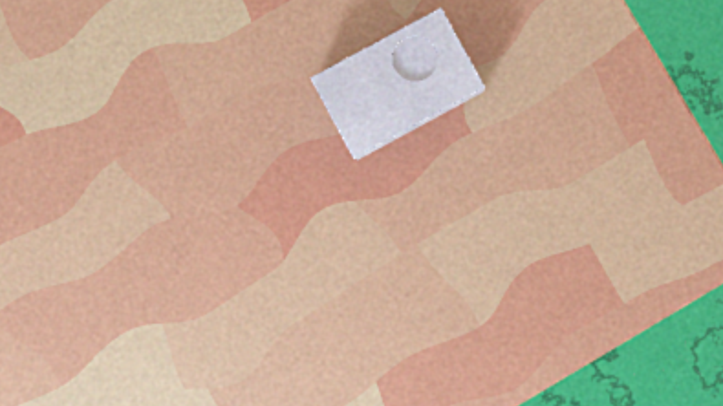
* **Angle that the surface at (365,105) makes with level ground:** 0°
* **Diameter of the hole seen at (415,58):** 2.8 cm
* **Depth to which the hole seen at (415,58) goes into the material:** 0.3 cm
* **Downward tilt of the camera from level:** 85°
